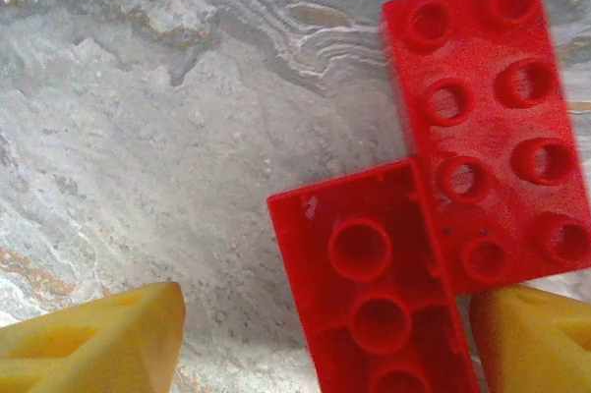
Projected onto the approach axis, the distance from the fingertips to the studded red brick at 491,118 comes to 0.7 cm.
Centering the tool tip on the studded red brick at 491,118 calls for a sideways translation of 3.4 cm right.
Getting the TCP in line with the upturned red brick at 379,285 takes 1.1 cm right and 1.2 cm up.
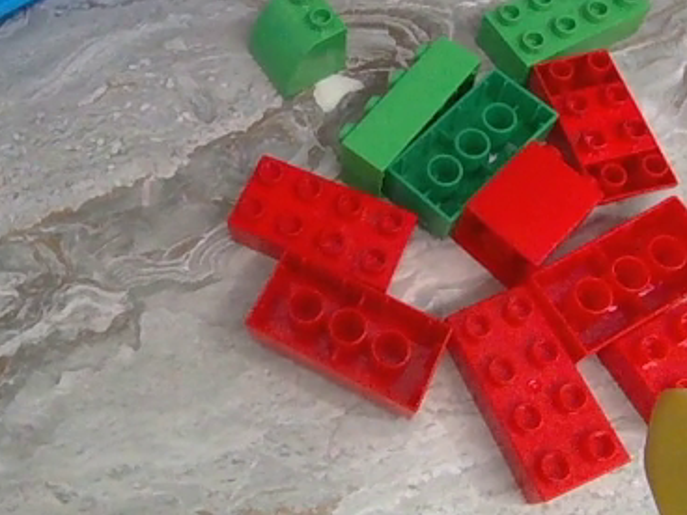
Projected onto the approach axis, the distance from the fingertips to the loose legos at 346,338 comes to 13.5 cm.
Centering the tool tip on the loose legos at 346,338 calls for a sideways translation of 2.5 cm right.
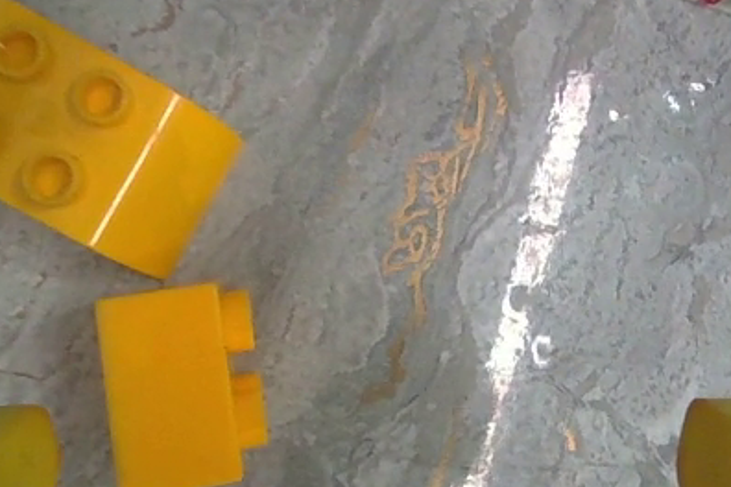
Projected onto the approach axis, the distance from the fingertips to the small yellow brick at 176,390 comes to 1.9 cm.
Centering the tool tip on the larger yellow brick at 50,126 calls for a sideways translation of 5.4 cm left.
